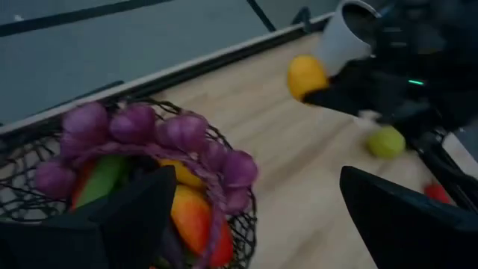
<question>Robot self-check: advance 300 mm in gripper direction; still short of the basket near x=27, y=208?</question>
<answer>No</answer>
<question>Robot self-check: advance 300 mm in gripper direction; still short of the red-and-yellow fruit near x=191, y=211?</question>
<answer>No</answer>
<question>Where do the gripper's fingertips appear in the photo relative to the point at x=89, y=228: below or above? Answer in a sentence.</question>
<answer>The gripper's fingertips appear above the point at x=89, y=228 in the photo.</answer>
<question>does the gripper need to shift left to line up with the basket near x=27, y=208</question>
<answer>Yes</answer>
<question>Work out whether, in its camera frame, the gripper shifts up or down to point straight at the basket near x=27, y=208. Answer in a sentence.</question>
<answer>The gripper, to aim squarely at the basket near x=27, y=208, must move in the image down.</answer>
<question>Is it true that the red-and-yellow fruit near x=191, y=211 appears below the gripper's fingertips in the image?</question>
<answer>Yes.</answer>
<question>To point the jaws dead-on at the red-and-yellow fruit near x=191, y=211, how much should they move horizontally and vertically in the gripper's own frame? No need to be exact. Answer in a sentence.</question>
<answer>Relative to where the gripper currently aims, the red-and-yellow fruit near x=191, y=211 lies 73 mm left and 138 mm down.</answer>
